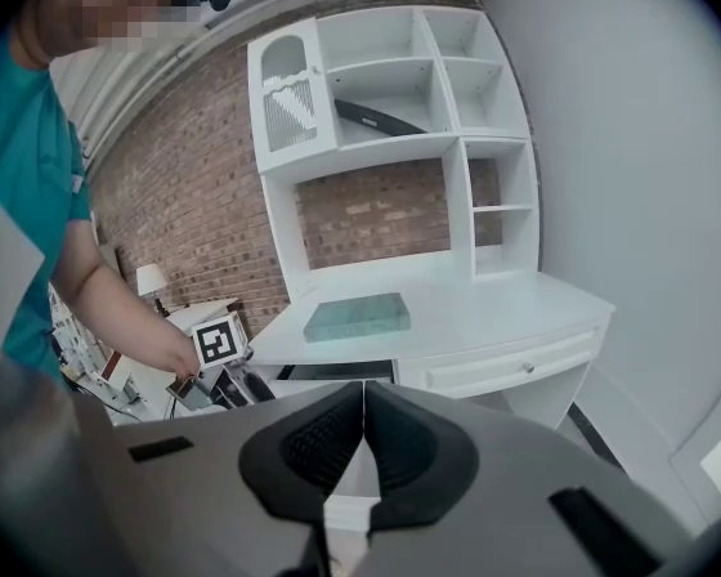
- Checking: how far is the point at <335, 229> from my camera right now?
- Approximately 95.1cm.
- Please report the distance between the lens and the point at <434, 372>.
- Approximately 37.0cm.
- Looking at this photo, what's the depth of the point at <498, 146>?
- Approximately 52.8cm.
